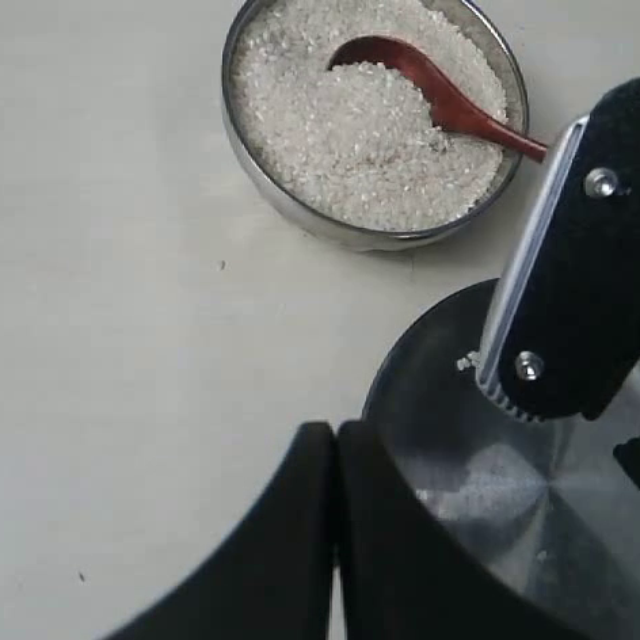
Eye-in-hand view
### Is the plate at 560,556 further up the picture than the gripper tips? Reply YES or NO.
NO.

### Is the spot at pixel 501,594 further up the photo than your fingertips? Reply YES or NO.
NO.

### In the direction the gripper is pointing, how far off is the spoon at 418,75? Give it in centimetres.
About 22.0 cm along the axis.

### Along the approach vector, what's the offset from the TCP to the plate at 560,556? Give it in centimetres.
15.1 cm along the approach axis.

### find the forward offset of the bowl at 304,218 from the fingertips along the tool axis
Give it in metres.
About 0.164 m along the axis.

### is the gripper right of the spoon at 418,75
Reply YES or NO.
NO

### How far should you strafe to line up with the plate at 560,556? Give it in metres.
About 0.107 m right.

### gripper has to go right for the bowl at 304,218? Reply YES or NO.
NO

